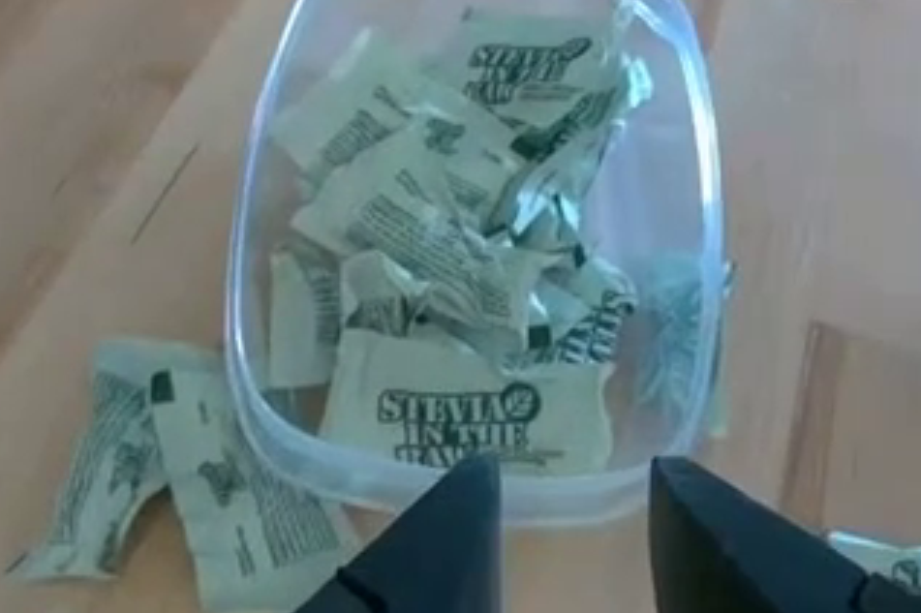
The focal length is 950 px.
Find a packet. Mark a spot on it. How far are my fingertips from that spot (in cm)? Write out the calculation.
Where the fingertips would meet: at (597, 511), depth ~ 10.9 cm
Packet: at (431, 422), depth ~ 19.2 cm
Ahead = object depth - fingertip depth = 19.2 - 10.9 = 8.3 cm
Right of the fingertips ~ -2.5 cm
Down from the fingertips ~ -0.4 cm
Total distance = sqrt(ahead**2 + right**2 + down**2) = sqrt(8.3**2 + (-2.5)**2 + (-0.4)**2) = 8.7 cm
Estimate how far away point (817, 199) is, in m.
0.268
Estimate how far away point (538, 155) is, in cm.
22.3
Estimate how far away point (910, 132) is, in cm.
28.6
